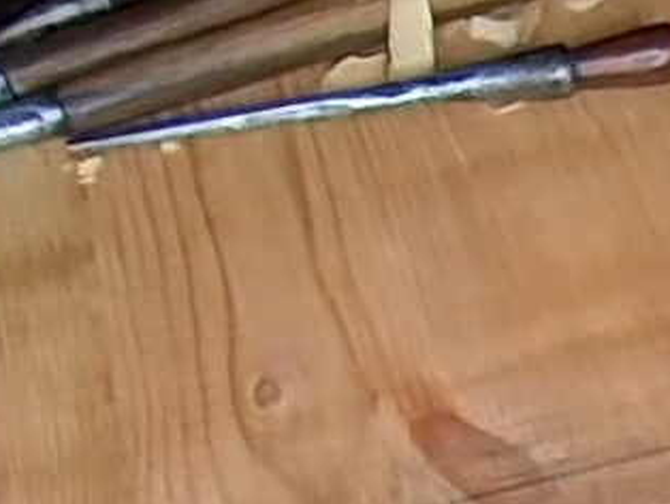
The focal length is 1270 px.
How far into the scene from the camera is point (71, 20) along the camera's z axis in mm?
320

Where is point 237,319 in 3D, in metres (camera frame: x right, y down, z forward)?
(-0.022, 0.015, 0.285)

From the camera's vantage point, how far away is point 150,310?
28.6 cm

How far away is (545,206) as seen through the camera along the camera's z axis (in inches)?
11.61

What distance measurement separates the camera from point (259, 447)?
269mm

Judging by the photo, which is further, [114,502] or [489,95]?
[489,95]

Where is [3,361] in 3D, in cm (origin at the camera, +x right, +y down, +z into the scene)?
(-7.3, 2.4, 27.9)

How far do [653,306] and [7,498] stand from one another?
0.474 feet

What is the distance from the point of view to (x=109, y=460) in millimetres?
268

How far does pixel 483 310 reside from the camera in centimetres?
28.3

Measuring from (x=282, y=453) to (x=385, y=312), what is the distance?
4.0cm

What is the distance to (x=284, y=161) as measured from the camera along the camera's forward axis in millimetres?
305

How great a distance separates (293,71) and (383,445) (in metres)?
0.099

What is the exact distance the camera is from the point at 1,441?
0.269 m

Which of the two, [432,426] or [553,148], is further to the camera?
[553,148]

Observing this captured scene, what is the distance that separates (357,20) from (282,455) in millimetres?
108

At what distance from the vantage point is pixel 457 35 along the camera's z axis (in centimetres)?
32.1

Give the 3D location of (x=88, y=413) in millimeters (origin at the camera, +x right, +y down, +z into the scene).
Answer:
(-53, 35, 272)

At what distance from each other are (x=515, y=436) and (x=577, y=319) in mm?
31

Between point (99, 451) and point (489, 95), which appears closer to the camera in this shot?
point (99, 451)

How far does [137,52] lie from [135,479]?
10.5cm
